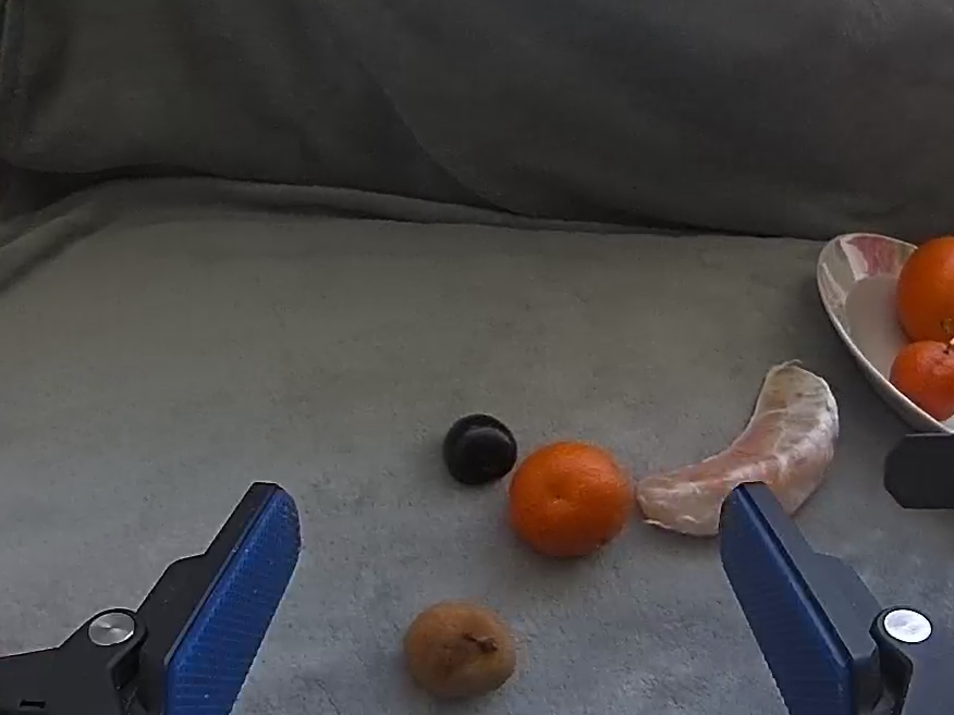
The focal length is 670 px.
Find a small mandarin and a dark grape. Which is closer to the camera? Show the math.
Small mandarin: pixel (569, 498), depth ≈ 19.4 cm
Dark grape: pixel (478, 451), depth ≈ 21.6 cm
Depths: 19.4 < 21.6
Answer: small mandarin
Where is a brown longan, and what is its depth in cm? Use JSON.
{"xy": [461, 649], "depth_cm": 15.6}
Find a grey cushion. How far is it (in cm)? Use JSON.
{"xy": [524, 24], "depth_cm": 26.9}
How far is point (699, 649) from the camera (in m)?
0.184
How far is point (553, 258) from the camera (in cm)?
32.9
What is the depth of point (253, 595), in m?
0.091
